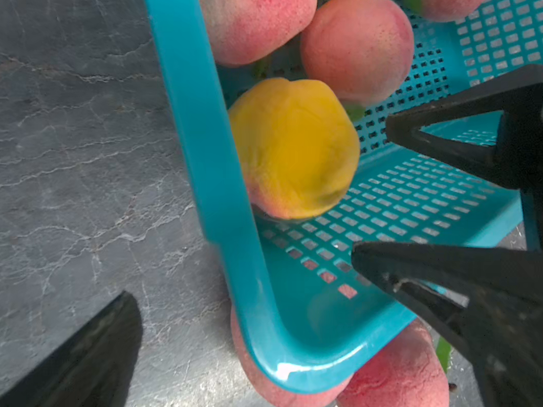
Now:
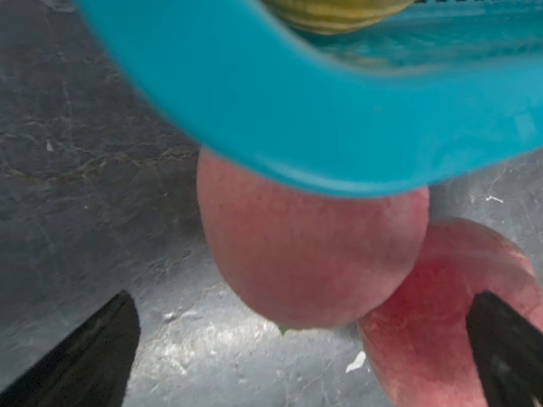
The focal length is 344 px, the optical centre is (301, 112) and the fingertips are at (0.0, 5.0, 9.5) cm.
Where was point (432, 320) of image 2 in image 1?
[372, 386]
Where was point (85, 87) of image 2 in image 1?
[155, 284]
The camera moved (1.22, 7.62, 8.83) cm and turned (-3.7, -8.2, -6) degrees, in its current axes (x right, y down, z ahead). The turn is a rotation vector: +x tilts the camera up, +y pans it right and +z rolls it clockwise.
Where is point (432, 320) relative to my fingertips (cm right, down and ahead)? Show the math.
Match in image 1: (372, 386)
Lens distortion: small, but non-square pixels can throw off triangulation
Estimated depth ≈ 11.3 cm
Right of the camera ≈ 4.3 cm
Down from the camera ≈ 6.4 cm
From the fingertips = (right, down, depth) - fingertips = (4.3, 6.4, 11.3) - (0.0, 5.0, 9.5) = (4.3, 1.4, 1.8) cm
Would the fingertips close on that exact spot? no
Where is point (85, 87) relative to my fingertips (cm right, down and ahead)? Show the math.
Match in image 1: (155, 284)
Lens distortion: small, but non-square pixels can throw off triangulation
Estimated depth ≈ 11.6 cm
Right of the camera = (x - centre x) * depth / focal length = (85 - 301) * 11.6 / 344 = -7.3 cm
Down from the camera = (y - centre y) * depth / focal length = (87 - 112) * 11.6 / 344 = -0.8 cm
From the fingertips = (right, down, depth) - fingertips = (-7.3, -0.8, 11.6) - (0.0, 5.0, 9.5) = (-7.3, -5.8, 2.1) cm
Would the fingertips close on that exact spot? no
